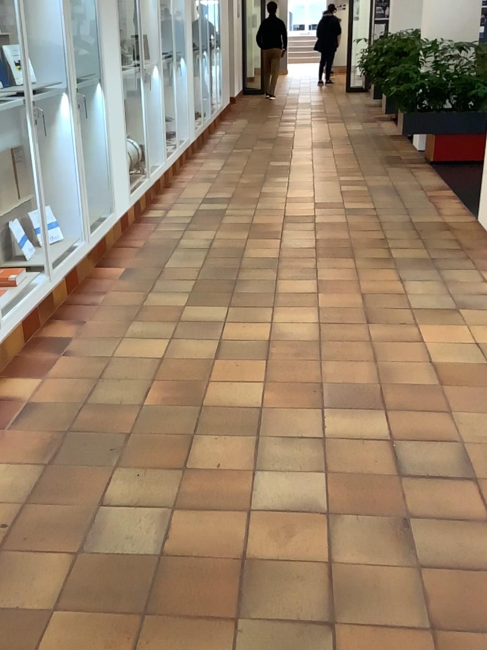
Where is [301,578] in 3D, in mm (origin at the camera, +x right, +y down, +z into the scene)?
(164, 719, 2219)

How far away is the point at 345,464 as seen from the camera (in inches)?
110

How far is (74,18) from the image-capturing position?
15.6 ft

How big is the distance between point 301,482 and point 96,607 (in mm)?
864

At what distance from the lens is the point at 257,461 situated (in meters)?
2.83

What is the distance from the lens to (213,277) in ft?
15.8

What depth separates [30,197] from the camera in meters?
4.86

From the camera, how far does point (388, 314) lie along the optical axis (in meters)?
4.21

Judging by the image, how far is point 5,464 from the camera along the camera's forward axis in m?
2.81

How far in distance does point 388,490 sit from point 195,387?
3.55 feet

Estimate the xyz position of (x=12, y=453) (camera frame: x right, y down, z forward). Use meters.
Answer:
(-0.86, 0.48, 2.89)

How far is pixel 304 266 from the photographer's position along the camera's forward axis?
16.4 ft

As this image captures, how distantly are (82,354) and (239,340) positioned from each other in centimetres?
78

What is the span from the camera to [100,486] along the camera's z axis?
2679 millimetres

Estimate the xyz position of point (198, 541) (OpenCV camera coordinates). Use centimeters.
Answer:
(-14, 66, 239)
